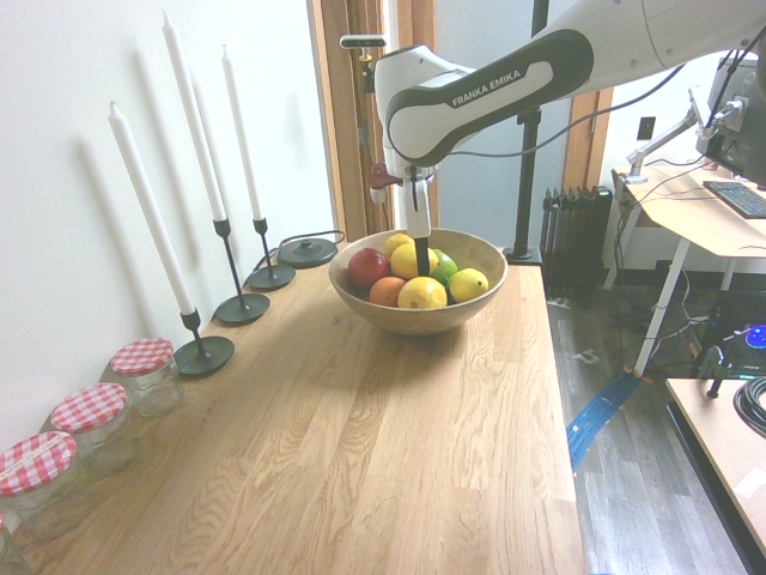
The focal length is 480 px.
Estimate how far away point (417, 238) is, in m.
0.772
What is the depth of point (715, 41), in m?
0.439
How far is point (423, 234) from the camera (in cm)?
72.3
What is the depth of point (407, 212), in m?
0.707
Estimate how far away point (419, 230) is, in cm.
71.9
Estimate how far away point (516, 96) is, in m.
0.511
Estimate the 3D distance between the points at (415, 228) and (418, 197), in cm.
4.7
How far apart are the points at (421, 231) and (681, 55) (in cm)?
37.4
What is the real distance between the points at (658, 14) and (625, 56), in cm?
4.3
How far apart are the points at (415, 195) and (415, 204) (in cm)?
1.3
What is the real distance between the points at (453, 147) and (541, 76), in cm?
12.8
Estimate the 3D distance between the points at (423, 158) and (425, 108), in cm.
6.1
